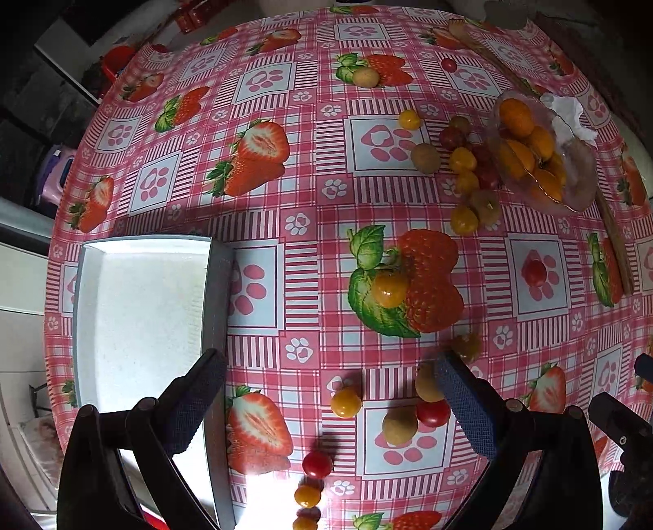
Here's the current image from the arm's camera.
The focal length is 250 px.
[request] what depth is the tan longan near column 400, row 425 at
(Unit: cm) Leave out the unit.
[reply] 13.8
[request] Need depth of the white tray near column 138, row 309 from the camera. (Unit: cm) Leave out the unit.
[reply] 19.1
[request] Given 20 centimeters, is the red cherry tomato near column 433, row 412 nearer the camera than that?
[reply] Yes.
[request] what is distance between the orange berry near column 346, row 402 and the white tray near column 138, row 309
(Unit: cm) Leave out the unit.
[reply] 20.6
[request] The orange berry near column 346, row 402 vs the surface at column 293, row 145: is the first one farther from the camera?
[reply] No.
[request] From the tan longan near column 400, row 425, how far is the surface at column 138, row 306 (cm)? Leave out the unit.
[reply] 24.6
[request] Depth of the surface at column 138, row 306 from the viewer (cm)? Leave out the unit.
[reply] 19.2
